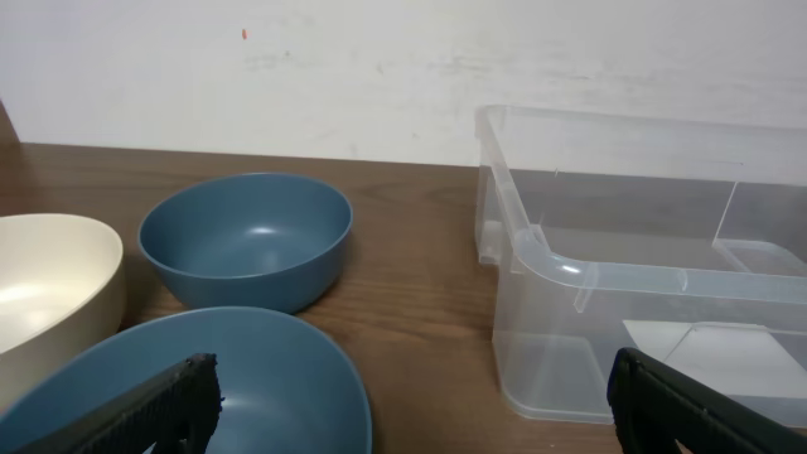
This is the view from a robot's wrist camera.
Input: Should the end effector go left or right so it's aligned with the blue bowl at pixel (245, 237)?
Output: left
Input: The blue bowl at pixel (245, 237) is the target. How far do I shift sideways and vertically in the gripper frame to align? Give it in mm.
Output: left: 159 mm, then down: 113 mm
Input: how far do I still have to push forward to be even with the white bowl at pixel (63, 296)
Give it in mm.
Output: around 203 mm
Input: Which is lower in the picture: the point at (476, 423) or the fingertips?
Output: the point at (476, 423)
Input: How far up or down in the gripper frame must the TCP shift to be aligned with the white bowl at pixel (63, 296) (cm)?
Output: down: 12.6 cm
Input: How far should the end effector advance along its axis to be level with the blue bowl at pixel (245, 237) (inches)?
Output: around 11.2 in
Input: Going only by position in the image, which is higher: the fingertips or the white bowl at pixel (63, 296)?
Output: the white bowl at pixel (63, 296)
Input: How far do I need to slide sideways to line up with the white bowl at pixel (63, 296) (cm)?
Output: left: 28.2 cm
